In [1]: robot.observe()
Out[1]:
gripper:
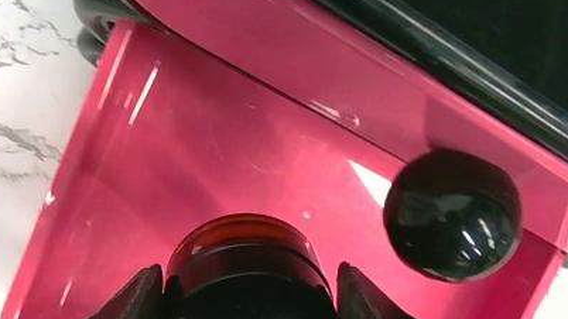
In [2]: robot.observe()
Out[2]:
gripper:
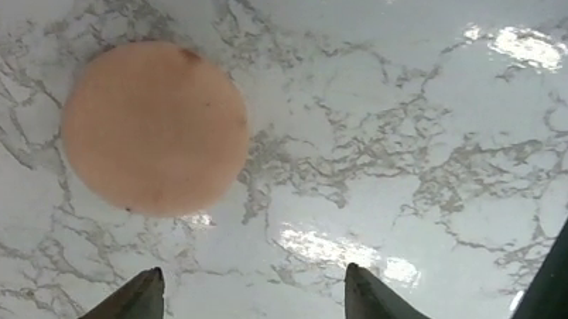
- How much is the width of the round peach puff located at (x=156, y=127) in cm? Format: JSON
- {"answer_cm": 5.9}
